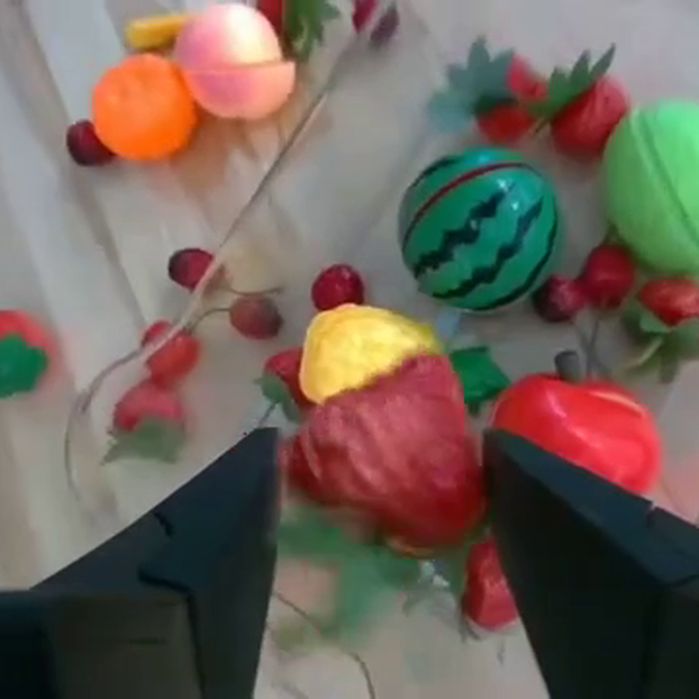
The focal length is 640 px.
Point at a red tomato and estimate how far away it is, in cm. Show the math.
Location: (591, 428)
Edges: (515, 382), (661, 450)
Apparent size = √((661 - 515)² + (450 - 382)²) = 161 px
Actual size ≈ 5.1 cm
Depth = focal length · actual size / apparent size = 640 · 5.1 / 161 = 20.3 cm
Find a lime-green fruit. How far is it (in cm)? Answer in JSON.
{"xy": [684, 189], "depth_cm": 22.2}
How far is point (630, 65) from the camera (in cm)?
28.1
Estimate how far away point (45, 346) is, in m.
0.307
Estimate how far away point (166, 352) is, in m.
0.289
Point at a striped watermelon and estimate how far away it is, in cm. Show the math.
Location: (478, 230)
Edges: (480, 148), (480, 311)
Apparent size = 311 - 148 = 163 px
Actual size ≈ 5.9 cm
Depth = focal length · actual size / apparent size = 640 · 5.9 / 163 = 23.2 cm
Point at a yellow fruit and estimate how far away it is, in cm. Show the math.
Location: (360, 348)
Edges: (300, 366), (413, 320)
Apparent size = √((413 - 300)² + (366 - 320)²) = 122 px
Actual size ≈ 4.7 cm
Depth = focal length · actual size / apparent size = 640 · 4.7 / 122 = 24.7 cm
